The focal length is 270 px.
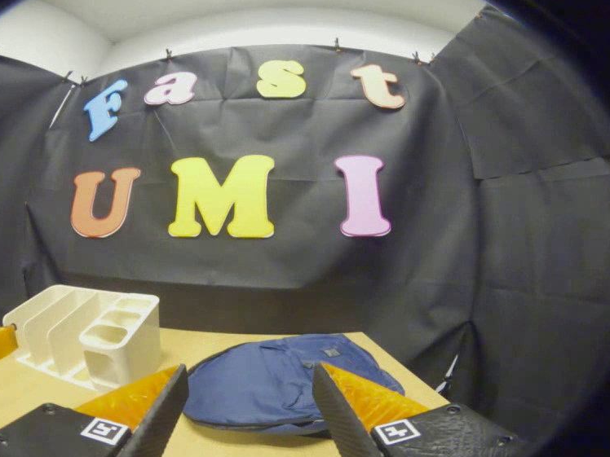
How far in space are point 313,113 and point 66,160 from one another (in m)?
1.074

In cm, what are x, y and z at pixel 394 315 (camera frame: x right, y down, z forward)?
(32.4, 32.2, 85.4)

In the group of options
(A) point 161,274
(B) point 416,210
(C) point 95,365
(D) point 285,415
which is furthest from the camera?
(B) point 416,210

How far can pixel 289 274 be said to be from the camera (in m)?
0.814

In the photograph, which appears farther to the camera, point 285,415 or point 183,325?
point 183,325

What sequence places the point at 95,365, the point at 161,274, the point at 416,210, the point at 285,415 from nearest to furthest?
the point at 285,415
the point at 95,365
the point at 161,274
the point at 416,210

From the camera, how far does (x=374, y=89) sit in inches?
37.57

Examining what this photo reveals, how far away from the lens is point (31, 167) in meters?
0.735

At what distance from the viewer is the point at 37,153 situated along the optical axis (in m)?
0.755

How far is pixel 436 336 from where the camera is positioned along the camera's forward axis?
817 millimetres

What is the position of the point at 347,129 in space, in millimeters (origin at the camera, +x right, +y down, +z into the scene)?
(172, -414, 927)

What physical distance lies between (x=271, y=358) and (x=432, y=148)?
37.31 inches

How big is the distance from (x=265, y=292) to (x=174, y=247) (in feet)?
1.129

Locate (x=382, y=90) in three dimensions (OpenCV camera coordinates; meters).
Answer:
(0.351, -0.656, 0.953)

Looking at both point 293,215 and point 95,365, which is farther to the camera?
point 293,215

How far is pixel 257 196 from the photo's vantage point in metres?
0.849

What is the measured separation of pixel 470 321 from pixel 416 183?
588 mm

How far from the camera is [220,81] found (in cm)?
93.9

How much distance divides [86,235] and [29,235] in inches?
15.15

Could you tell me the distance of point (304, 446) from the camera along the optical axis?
26.6 centimetres

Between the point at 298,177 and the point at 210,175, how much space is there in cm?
28.9

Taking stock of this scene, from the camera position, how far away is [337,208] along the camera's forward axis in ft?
2.786

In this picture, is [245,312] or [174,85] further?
[174,85]
